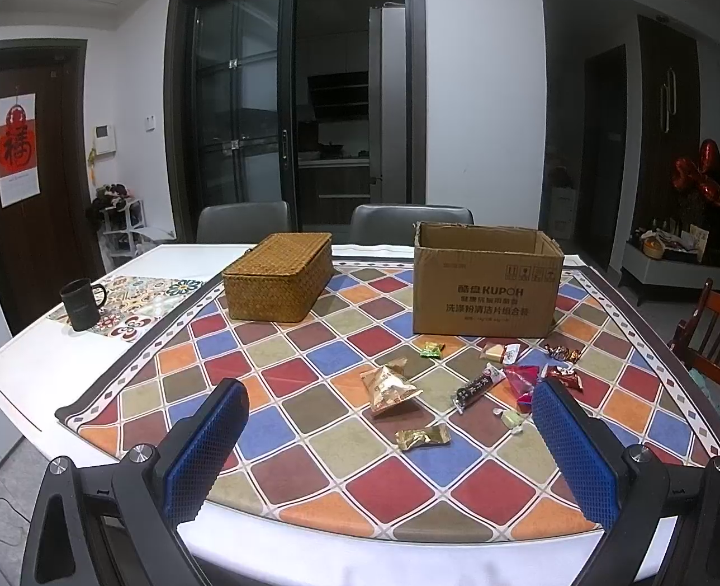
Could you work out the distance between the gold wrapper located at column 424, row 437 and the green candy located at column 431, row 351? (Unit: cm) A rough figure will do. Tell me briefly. Straight line: 17 centimeters.
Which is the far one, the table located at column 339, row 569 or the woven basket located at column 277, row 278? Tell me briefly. Looks like the woven basket.
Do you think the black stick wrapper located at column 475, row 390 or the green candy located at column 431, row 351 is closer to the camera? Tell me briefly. Looks like the black stick wrapper.
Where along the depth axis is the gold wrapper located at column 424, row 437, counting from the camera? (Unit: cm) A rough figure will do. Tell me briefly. Maybe 35 centimeters.
